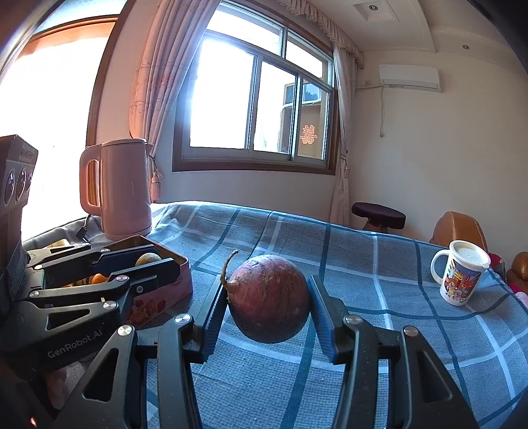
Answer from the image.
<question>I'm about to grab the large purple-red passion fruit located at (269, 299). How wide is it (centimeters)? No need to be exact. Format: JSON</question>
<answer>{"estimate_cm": 4}</answer>
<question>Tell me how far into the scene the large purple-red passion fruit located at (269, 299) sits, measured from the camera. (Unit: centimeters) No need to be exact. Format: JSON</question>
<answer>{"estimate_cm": 9}</answer>
